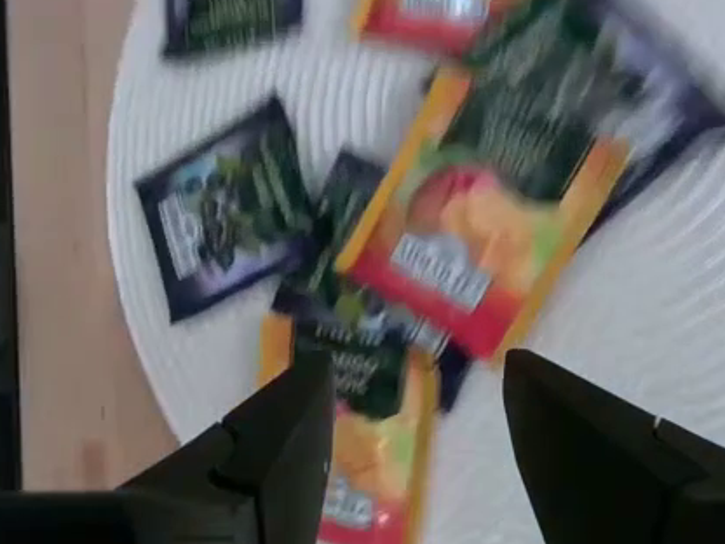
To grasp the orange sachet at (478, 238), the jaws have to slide right.
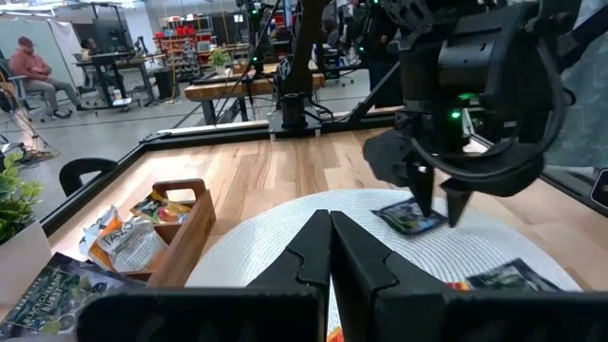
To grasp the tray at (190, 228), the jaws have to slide left.
